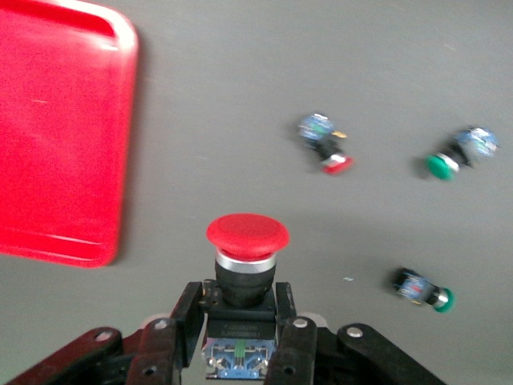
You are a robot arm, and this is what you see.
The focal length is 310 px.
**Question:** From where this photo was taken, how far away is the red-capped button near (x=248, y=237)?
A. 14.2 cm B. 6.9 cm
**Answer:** A

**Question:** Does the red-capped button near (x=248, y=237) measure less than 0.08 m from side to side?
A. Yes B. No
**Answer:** A

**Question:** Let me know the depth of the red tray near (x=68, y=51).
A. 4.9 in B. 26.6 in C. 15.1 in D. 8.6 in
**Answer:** C

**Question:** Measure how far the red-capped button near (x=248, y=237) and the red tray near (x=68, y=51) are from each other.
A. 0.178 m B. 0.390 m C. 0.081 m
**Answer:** B

